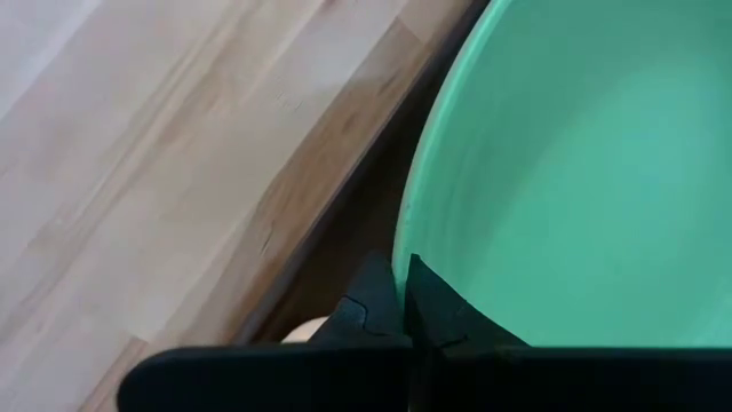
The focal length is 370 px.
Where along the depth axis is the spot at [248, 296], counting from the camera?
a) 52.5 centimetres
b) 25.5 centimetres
b
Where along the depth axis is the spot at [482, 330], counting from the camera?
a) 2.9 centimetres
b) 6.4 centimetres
b
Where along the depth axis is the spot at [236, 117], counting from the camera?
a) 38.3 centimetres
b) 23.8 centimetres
b
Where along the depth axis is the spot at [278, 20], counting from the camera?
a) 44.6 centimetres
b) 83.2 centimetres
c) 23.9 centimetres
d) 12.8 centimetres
c
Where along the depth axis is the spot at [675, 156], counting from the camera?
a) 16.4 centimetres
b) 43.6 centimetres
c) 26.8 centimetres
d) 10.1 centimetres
a
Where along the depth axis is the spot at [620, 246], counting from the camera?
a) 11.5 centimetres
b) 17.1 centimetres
b
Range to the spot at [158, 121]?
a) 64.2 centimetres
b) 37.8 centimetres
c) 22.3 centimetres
c
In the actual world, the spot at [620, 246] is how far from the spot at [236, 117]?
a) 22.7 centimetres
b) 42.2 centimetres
a
